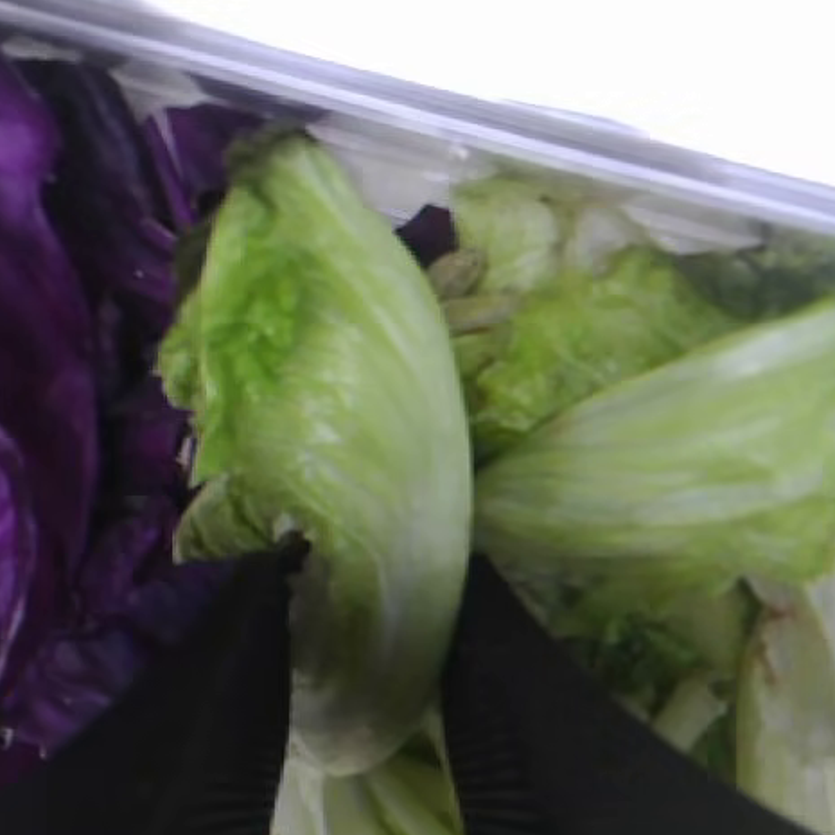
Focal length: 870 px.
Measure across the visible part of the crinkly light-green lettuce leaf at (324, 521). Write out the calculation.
Physical size ≈ 8.5 cm
Edge pixels: (291, 137), (346, 774)
Size in pixels = √((346 - 291)² + (774 - 137)²) = 639 px
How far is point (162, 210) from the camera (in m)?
0.127
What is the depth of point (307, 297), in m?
0.105
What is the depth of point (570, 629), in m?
0.118
